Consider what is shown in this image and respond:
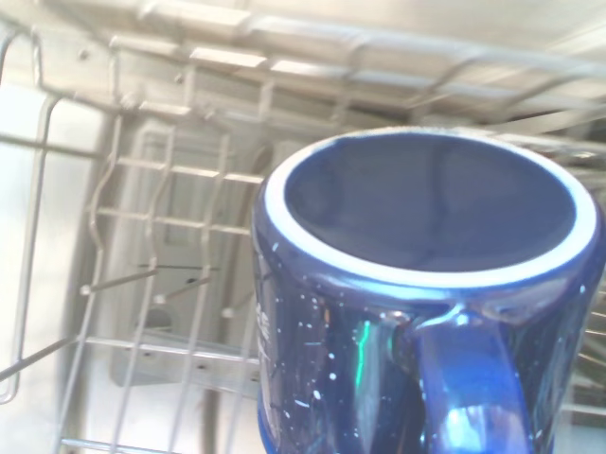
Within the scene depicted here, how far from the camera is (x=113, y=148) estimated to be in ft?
1.449

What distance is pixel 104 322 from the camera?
0.455 metres

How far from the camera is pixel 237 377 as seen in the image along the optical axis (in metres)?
0.371

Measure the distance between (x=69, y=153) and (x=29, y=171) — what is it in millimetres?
31

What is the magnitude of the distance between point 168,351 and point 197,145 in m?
0.184

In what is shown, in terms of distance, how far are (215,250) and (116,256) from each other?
3.17 inches

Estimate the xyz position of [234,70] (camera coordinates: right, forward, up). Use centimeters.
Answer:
(-6.5, 48.6, 13.6)

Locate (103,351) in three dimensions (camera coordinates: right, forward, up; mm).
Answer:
(-167, 460, -98)

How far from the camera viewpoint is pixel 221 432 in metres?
0.519

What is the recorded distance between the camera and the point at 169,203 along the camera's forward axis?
1.518ft

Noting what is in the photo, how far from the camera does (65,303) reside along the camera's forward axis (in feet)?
1.435

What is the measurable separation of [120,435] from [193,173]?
0.749ft

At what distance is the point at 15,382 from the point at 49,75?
23.2 centimetres

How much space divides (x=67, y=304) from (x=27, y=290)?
29mm

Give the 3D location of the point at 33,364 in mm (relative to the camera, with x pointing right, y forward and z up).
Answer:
(-215, 444, -104)

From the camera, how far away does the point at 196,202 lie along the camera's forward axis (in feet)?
1.565

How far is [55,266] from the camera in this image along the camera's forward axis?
0.430 m

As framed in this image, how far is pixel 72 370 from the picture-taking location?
1.474ft
